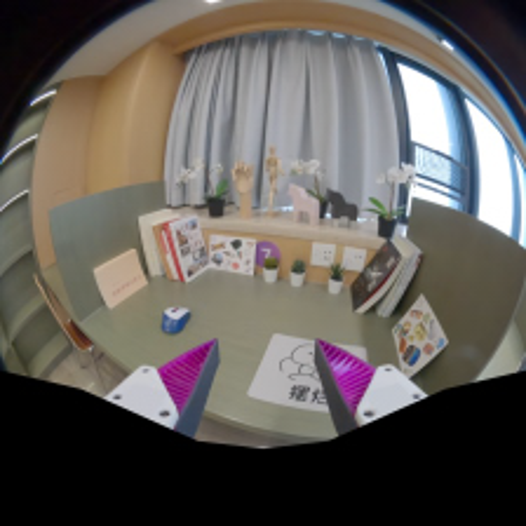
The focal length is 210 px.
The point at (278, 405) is 0 cm above the work surface.
